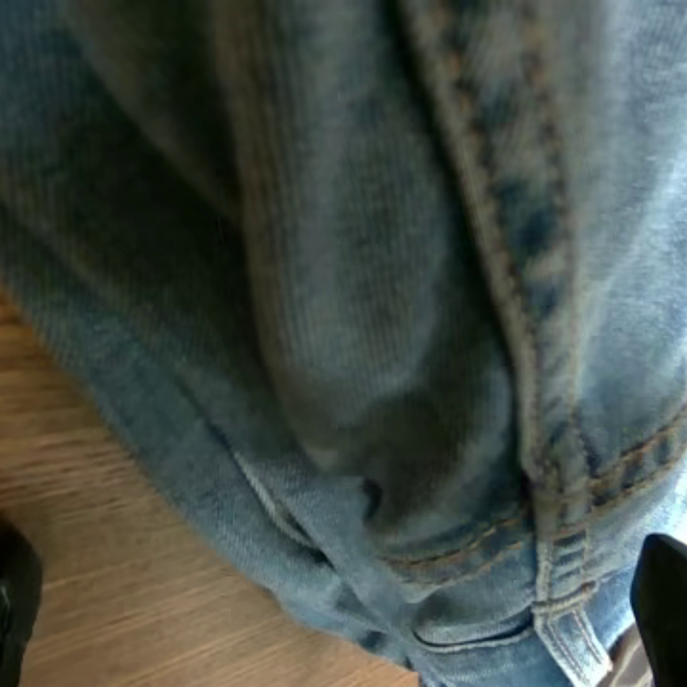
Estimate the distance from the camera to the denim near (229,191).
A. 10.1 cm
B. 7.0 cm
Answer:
B
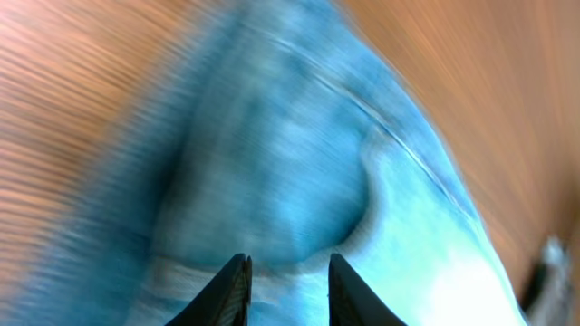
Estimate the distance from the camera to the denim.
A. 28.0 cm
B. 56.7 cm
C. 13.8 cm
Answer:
C
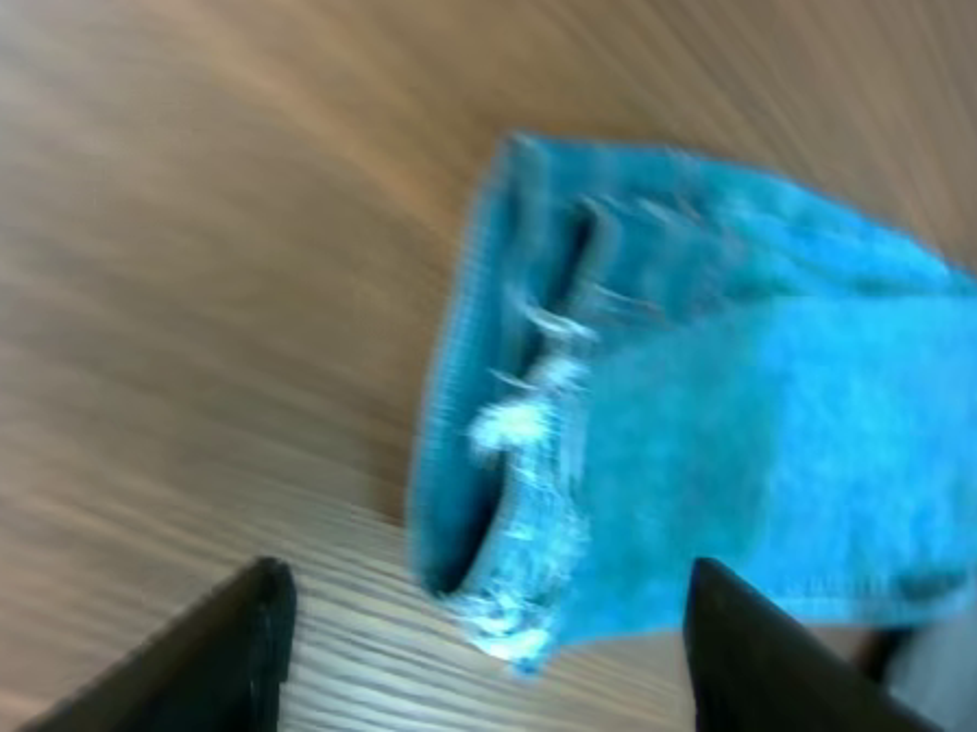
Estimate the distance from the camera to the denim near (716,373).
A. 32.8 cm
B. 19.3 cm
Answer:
A
